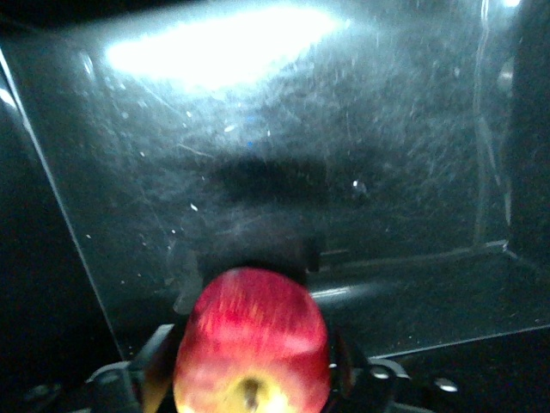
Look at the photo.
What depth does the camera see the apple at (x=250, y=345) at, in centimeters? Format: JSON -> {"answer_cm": 12.2}
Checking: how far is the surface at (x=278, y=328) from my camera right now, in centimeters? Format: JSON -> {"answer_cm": 12.7}
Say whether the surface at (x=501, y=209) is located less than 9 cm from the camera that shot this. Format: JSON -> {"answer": false}
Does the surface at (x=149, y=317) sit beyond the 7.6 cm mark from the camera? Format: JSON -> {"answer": true}
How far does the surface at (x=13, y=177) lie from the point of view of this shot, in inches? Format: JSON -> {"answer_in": 5.9}
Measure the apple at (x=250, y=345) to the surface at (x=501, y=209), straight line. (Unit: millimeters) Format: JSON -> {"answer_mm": 147}
